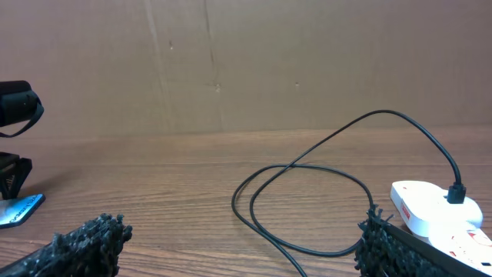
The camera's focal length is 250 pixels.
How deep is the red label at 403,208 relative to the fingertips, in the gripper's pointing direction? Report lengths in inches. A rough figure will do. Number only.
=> 6
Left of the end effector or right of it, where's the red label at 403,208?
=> right
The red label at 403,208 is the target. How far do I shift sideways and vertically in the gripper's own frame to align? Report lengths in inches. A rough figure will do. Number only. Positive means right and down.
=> 8, 5
